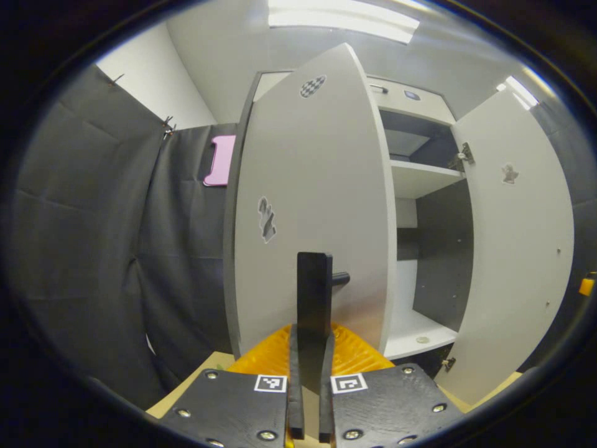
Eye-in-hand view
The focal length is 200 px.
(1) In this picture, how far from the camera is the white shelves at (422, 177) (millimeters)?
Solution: Looks like 400 millimeters.
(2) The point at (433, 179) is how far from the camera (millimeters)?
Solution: Roughly 401 millimeters.
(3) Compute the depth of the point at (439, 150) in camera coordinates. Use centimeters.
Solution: 42.9 centimeters from the camera.
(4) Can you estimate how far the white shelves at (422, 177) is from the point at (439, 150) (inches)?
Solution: Close to 6.1 inches.
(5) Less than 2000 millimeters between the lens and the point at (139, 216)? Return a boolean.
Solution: true
